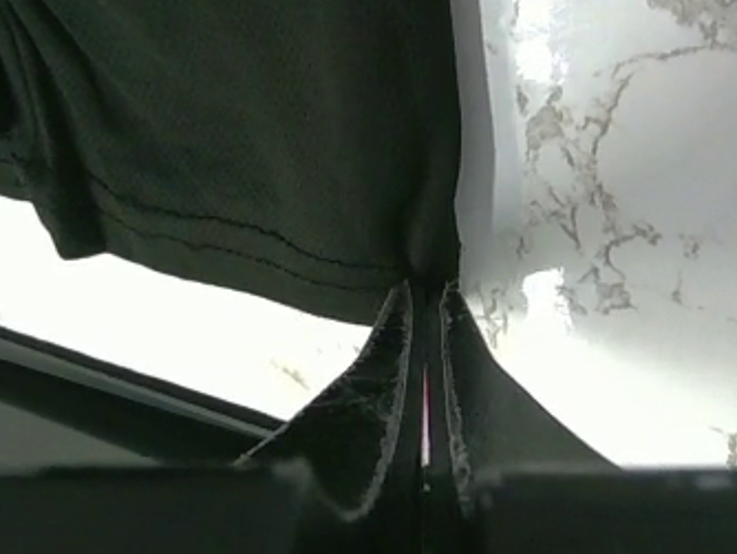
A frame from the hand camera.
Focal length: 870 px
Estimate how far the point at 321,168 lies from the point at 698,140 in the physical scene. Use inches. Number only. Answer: 2.5
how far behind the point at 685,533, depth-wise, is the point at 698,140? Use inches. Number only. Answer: 3.3
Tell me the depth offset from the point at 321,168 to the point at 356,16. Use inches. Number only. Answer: -0.9
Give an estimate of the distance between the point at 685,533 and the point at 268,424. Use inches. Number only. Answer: 7.6
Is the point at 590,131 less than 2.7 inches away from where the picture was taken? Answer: Nope
